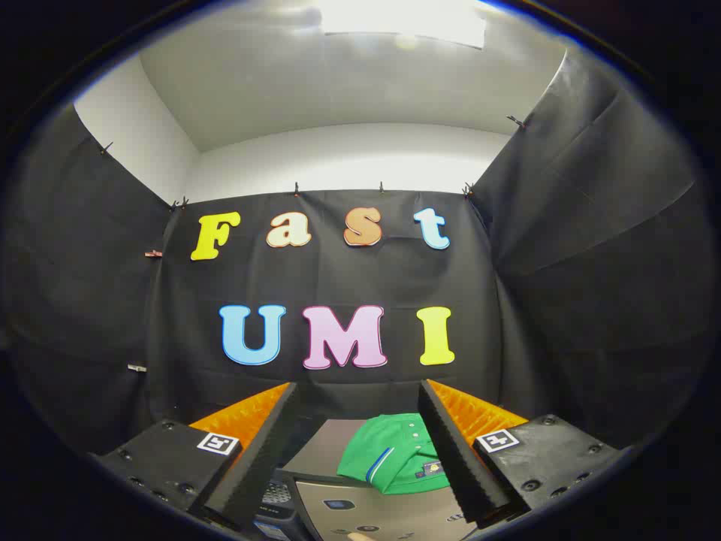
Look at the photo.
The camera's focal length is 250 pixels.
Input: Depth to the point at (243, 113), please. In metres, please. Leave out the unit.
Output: 1.93
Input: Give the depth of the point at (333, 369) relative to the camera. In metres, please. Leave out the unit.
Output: 0.91
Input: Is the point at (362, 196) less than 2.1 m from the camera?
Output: yep
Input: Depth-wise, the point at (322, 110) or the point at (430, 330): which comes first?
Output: point at (430, 330)
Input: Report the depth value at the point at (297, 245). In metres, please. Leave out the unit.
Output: 1.20
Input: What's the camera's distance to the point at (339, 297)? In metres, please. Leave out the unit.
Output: 1.07
